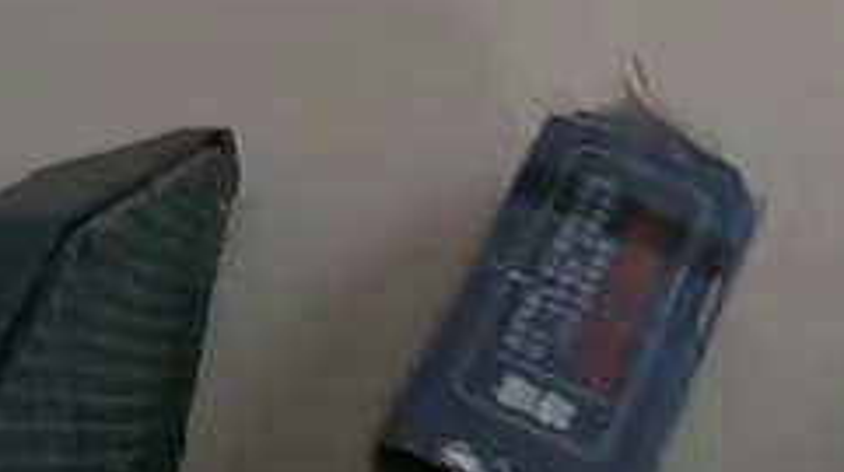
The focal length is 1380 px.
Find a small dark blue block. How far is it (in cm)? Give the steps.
Location: (548, 375)
Opposite edges: (434, 328), (673, 429)
Apparent size = sqrt((673 - 434)^2 + (429 - 328)^2) = 259 px
True size: about 1.8 cm
Distance = focal length * true size / apparent size = 1380 * 1.8 / 259 = 9.6 cm
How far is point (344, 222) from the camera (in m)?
0.115
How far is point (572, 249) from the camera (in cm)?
9.8
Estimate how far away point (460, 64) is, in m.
0.126
